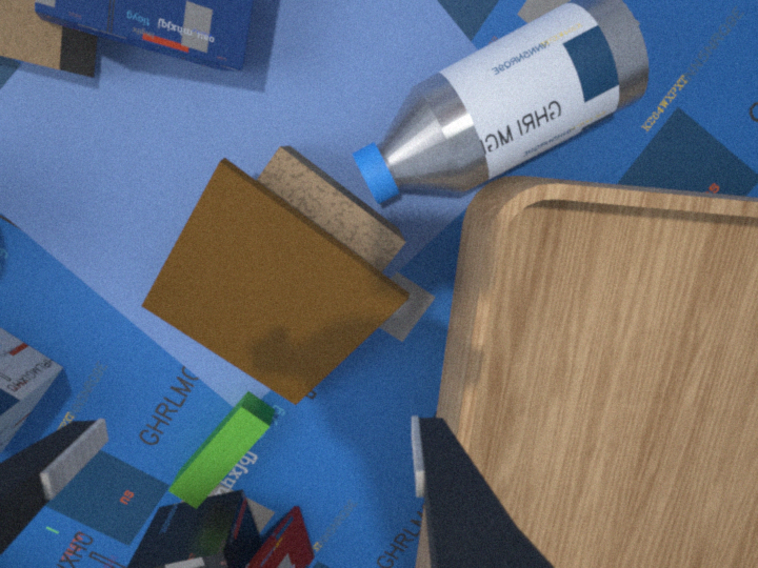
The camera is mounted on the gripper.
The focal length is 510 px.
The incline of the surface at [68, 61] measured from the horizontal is 90 deg.
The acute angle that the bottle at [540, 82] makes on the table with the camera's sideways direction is 27 deg.
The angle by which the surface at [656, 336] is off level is 0 deg.
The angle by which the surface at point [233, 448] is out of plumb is 90 deg.
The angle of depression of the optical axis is 74 deg.
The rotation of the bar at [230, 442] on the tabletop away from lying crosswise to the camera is 49 deg.
